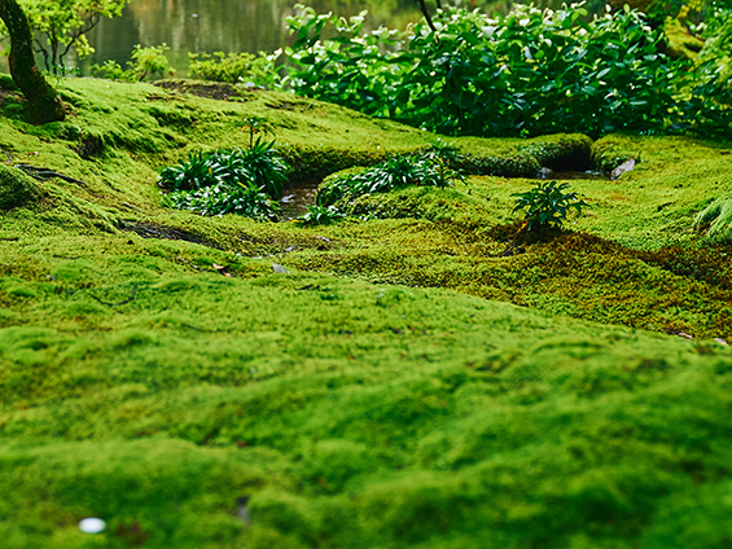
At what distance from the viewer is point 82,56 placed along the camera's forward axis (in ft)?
41.0

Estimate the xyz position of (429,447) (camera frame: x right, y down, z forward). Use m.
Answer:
(0.12, 0.35, 1.91)

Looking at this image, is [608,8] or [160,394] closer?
[160,394]

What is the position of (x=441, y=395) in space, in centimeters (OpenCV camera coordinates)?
(16, 27, 213)

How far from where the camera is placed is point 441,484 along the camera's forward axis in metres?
1.72

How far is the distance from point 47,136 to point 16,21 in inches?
36.9

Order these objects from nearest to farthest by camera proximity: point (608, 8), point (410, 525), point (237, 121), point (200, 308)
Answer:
point (410, 525), point (200, 308), point (237, 121), point (608, 8)

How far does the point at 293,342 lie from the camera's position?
267 centimetres

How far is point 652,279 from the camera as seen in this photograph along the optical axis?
398 cm

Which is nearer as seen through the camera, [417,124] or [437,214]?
[437,214]

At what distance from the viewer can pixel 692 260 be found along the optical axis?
4198 millimetres

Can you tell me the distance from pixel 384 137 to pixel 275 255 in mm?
3760

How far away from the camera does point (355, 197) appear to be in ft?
19.7

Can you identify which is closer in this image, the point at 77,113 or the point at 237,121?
the point at 77,113

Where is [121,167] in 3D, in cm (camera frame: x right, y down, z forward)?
(-173, -75, 621)

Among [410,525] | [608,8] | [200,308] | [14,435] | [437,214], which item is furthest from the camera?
[608,8]

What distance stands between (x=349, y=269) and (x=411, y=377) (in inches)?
74.9

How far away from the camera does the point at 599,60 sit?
889 cm

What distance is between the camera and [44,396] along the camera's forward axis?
219cm

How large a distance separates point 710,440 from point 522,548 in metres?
0.47

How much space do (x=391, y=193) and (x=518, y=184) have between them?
1309 mm

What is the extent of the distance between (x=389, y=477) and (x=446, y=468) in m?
0.11

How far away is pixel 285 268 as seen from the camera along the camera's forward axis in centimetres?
403
